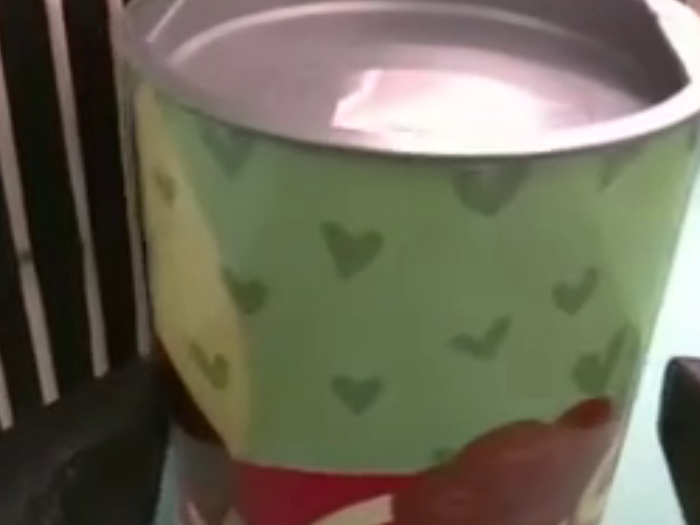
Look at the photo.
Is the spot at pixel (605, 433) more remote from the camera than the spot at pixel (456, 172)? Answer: Yes.
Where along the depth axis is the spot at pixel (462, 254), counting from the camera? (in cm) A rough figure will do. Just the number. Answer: 7
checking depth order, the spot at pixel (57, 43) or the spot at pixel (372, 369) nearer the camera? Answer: spot at pixel (372, 369)
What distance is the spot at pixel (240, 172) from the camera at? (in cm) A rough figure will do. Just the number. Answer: 7
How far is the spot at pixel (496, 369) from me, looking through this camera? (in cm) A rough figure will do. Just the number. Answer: 8
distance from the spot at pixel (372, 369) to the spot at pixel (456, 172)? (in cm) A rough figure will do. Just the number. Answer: 2
